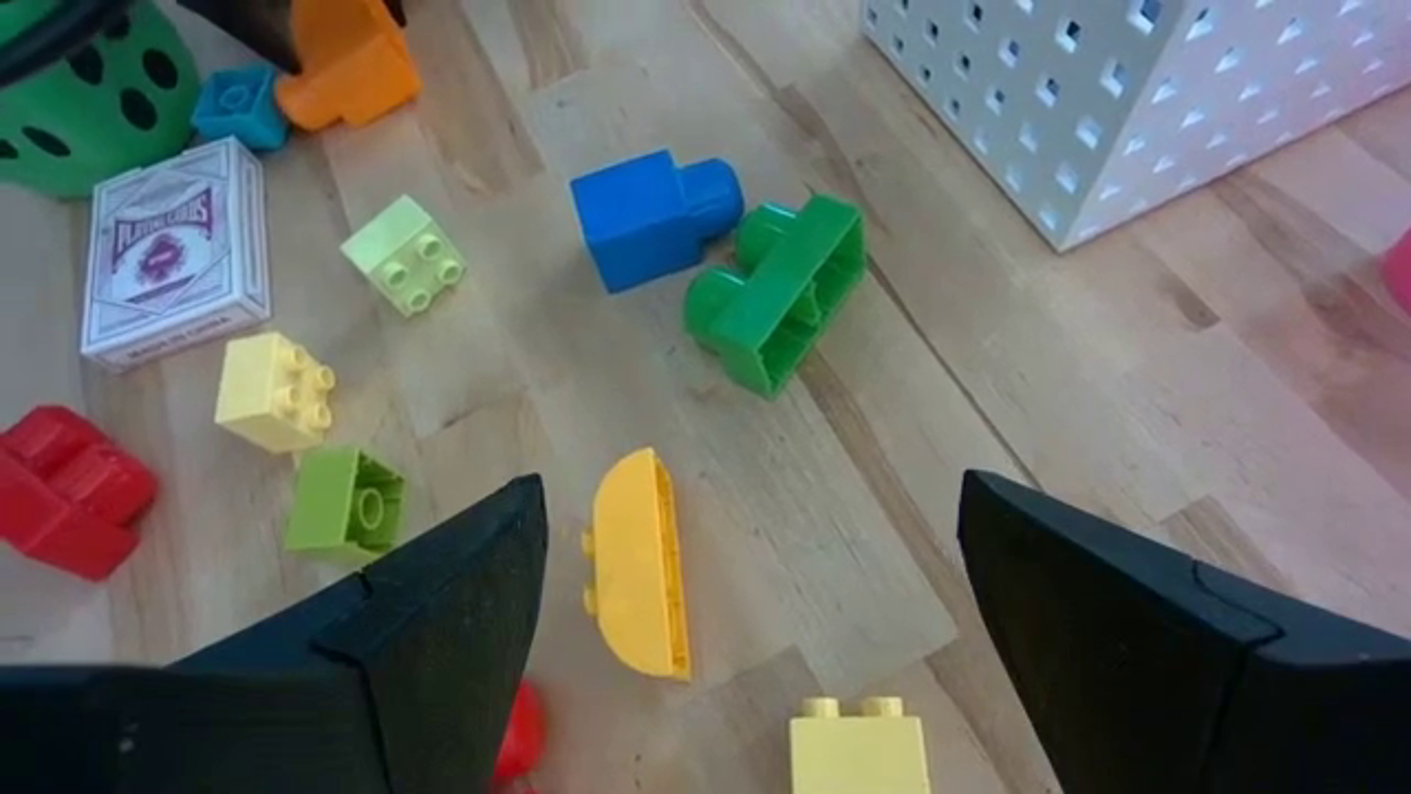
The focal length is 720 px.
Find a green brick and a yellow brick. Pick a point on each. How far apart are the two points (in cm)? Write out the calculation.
Green brick: at (761, 309), depth ≈ 22.6 cm
Yellow brick: at (272, 404), depth ≈ 24.1 cm
Gap across the image ≈ 16.7 cm
Depth gap = 24.1 − 22.6 = 1.5 cm
Straight-line distance = √(gap across the image² + depth gap²) = √(16.7² + 1.5²) = 16.8 cm
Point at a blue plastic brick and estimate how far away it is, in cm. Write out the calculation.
Pixel: (658, 208)
Opposite edges: (584, 239), (739, 187)
Size in the image = √((739 − 584)² + (239 − 187)²) = 163 px
True size ≈ 5.8 cm
Depth = focal length × true size ÷ size in the image = 720 × 5.8 ÷ 163 = 25.6 cm
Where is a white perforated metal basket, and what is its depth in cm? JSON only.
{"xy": [1110, 100], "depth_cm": 19.9}
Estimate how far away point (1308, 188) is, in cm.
25.2
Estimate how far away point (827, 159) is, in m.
0.288
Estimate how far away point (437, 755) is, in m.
0.071
